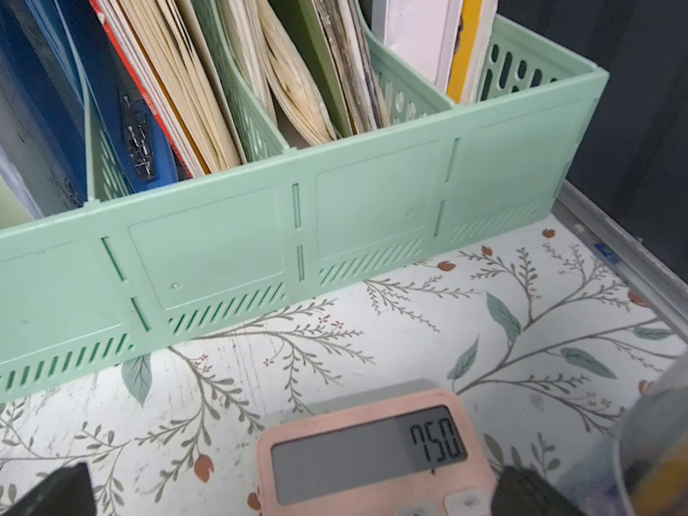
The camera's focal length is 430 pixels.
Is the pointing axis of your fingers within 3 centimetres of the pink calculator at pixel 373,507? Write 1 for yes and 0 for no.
0
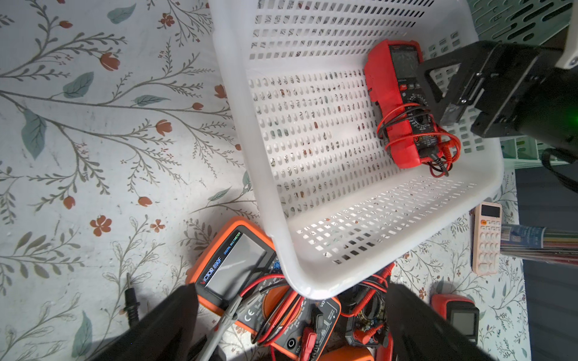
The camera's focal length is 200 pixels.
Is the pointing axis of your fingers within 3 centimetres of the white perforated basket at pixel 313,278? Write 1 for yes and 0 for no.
0
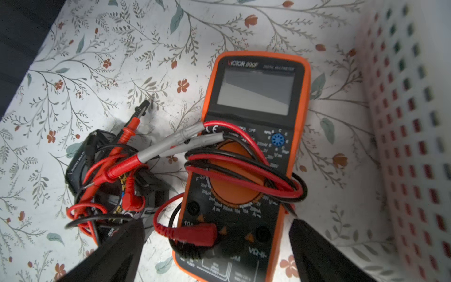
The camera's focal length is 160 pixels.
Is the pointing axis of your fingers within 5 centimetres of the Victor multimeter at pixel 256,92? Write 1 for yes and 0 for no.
0
